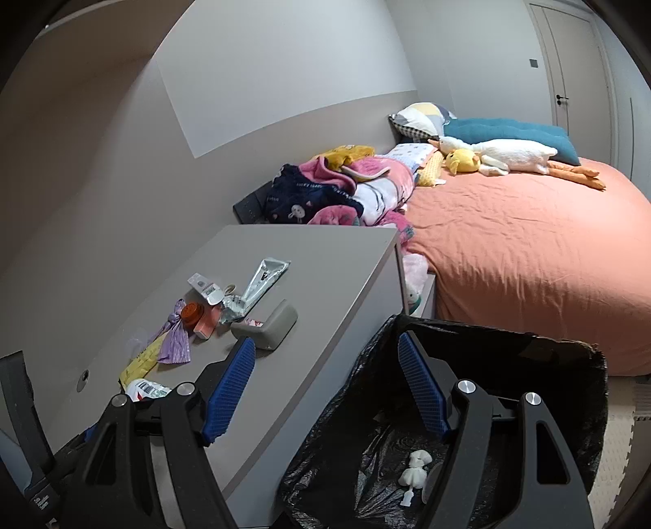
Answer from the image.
- Next, the distance between the plush goose at (508, 157) and the crumpled white scrap at (415, 468). Roughly is fine.
- Just about 150 centimetres.
- distance camera the plush goose at (508, 157)
Roughly is fine.
- 102 centimetres from the camera.
- The crumpled white scrap at (415, 468) or the orange sheet at (529, 252): which one is nearer the camera?
- The crumpled white scrap sits closer.
- depth from camera for the surface at (352, 74)
Roughly is fine.
- Around 109 centimetres.
